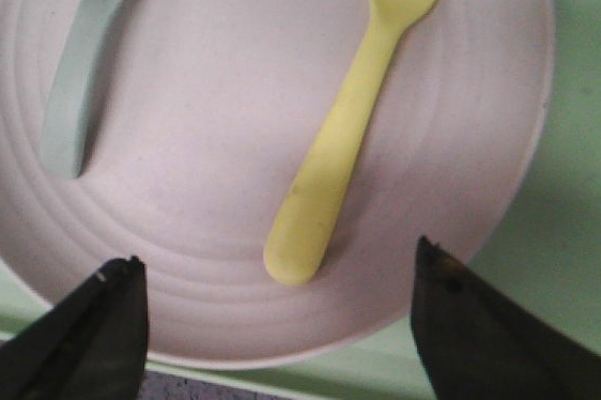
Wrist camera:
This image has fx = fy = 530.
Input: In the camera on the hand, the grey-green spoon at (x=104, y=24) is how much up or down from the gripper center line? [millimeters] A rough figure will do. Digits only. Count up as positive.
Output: 43
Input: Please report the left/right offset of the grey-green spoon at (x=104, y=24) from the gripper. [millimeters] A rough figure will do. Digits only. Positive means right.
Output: -70
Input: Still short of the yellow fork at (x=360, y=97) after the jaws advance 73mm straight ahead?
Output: yep
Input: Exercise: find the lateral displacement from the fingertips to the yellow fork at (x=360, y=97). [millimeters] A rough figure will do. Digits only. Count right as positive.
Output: 33
